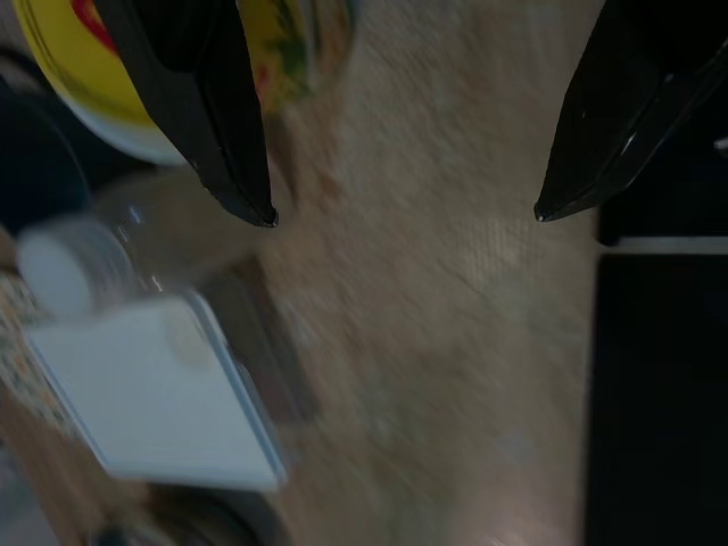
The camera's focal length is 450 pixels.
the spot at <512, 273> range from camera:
24 centimeters
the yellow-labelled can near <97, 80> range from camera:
15 centimeters
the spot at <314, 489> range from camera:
39 centimeters
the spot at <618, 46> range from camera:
7 centimeters
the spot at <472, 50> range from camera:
20 centimeters
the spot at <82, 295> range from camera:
16 centimeters
